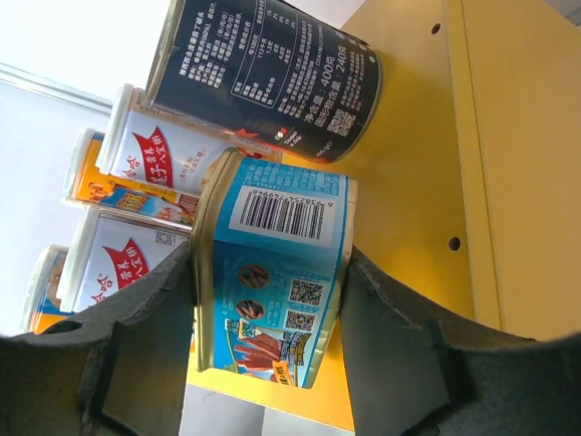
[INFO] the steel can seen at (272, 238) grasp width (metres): 0.049
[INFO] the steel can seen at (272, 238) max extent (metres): 0.084
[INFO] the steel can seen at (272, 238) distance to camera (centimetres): 12.4
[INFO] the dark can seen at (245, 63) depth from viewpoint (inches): 6.8
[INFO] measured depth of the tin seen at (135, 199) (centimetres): 35.1
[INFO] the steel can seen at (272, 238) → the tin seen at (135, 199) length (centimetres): 25.8
